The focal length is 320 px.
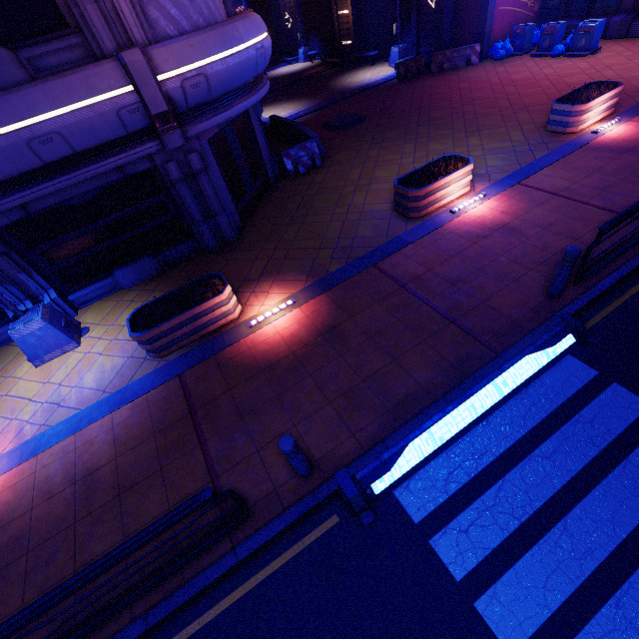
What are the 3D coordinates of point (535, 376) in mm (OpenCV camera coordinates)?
(3557, 945, 5258)

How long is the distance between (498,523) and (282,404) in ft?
11.5

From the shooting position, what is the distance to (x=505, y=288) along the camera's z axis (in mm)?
6418

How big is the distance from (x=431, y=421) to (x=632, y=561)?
2.50 metres

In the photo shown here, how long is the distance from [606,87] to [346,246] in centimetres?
1006

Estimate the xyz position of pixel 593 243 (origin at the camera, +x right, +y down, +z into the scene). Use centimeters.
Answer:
(465, -130, 542)

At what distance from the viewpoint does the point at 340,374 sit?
19.1 ft

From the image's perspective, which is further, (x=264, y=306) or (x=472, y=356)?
(x=264, y=306)

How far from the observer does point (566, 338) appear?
546 cm

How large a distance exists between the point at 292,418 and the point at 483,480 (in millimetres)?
2962

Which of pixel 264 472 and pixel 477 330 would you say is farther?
pixel 477 330

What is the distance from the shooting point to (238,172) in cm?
1021

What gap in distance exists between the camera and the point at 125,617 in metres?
4.02

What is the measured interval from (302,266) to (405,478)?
548 cm

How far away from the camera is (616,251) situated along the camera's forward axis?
6.49 meters

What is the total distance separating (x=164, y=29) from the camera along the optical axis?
682 centimetres

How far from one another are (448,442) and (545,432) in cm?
137

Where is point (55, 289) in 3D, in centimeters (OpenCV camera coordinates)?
(-698, -80, 845)

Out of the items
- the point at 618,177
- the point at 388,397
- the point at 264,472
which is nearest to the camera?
the point at 264,472

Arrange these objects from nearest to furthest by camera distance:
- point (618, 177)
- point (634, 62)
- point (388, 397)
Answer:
point (388, 397)
point (618, 177)
point (634, 62)

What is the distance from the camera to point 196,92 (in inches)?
273

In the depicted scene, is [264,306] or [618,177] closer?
[264,306]

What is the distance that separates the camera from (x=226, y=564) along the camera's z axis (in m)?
4.19
